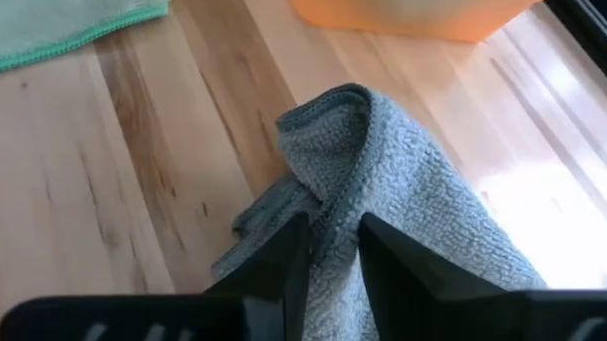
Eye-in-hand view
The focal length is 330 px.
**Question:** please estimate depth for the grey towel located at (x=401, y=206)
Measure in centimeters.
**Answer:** 11.3 cm

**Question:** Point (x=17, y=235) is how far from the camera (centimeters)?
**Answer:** 12.0 cm

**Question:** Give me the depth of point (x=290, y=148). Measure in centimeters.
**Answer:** 12.4 cm

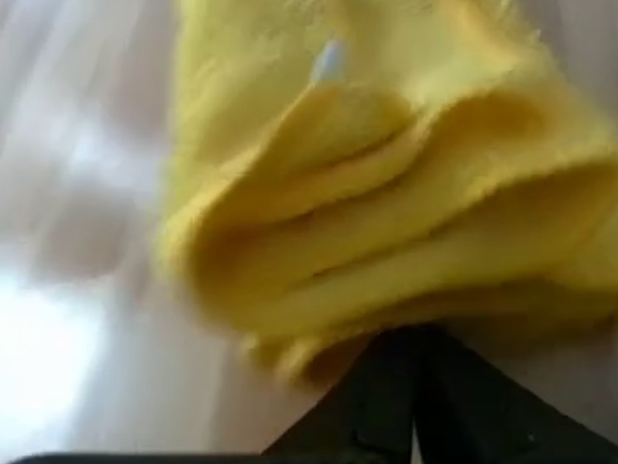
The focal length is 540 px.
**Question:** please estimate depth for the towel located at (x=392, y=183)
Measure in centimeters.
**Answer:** 8.4 cm

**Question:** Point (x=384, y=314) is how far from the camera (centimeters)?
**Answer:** 9.0 cm

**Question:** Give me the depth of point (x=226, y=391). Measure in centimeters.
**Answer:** 12.3 cm

